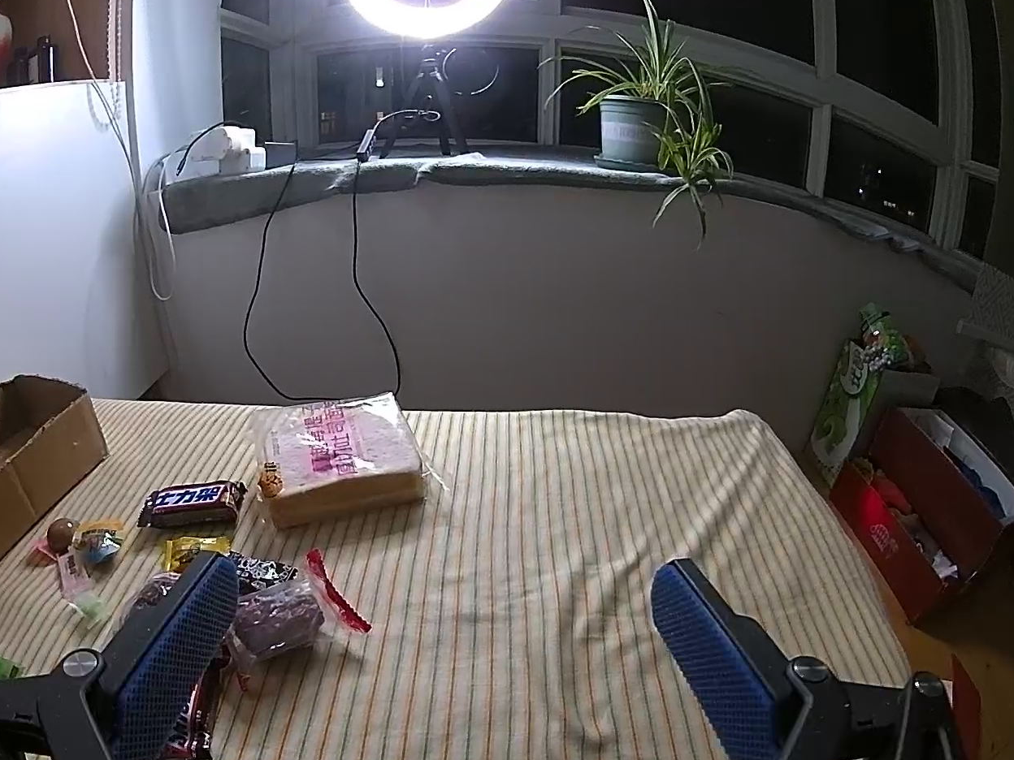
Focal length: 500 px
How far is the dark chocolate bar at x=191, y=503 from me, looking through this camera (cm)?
Roughly 30.4 centimeters.
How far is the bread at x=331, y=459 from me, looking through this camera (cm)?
Roughly 32.4 centimeters.
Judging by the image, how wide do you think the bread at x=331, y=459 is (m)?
0.107 meters
